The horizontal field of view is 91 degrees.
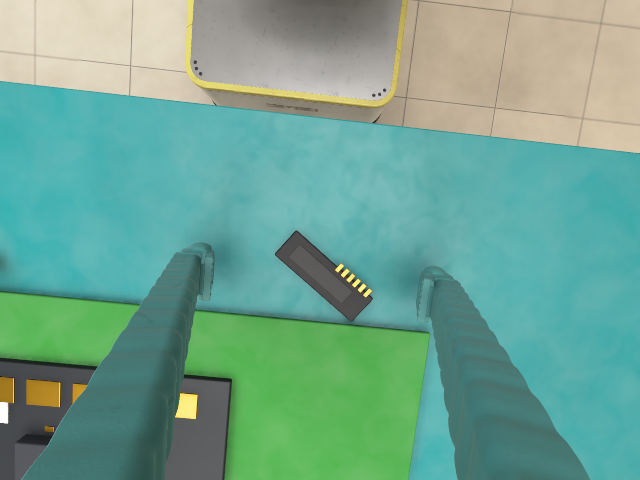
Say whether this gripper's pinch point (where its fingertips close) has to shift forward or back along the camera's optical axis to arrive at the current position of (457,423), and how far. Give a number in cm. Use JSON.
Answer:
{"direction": "back", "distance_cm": 18.7}

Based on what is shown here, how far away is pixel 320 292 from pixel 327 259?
0.118 ft

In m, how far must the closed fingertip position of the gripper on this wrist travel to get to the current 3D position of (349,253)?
0.050

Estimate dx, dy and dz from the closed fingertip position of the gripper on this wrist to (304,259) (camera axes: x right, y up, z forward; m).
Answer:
(-0.013, 0.017, 0.023)

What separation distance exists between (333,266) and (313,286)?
30 millimetres

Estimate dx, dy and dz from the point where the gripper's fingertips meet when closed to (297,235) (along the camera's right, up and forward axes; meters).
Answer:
(-0.020, 0.041, 0.022)

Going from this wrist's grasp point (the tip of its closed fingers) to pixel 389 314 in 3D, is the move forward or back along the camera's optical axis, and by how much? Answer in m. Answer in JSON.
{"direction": "forward", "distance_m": 0.037}

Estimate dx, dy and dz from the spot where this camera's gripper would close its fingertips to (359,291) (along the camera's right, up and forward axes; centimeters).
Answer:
(4.5, -1.7, 2.8)

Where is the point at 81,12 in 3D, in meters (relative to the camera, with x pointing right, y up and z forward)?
(-0.753, 0.719, 0.989)

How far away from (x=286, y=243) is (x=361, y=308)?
0.345 feet

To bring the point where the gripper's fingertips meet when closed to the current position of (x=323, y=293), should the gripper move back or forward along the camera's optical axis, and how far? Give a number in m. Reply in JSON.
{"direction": "forward", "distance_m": 0.029}

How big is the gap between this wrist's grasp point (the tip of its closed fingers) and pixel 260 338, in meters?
0.094

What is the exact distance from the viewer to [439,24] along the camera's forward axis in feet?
3.308

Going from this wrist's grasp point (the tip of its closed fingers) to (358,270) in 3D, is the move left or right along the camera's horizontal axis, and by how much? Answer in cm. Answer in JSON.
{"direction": "right", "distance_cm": 4.4}

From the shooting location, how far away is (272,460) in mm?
347

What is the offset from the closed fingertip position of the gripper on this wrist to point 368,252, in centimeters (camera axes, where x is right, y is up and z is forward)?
(5.4, 2.4, 2.9)

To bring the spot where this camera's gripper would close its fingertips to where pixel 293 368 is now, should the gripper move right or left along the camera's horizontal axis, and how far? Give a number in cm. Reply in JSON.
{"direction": "left", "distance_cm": 2.5}

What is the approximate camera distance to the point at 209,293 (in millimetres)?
259

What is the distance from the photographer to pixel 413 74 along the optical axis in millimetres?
1025

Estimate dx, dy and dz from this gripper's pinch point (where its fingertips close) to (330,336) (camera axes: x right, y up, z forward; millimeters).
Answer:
(14, -65, 30)
